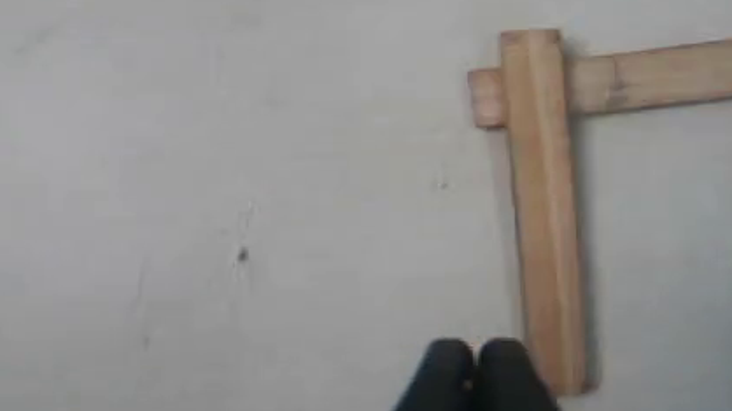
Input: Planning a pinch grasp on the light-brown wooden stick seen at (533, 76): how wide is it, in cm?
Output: Probably around 1.7 centimetres.
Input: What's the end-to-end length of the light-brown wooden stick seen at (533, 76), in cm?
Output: Around 10.7 centimetres long.
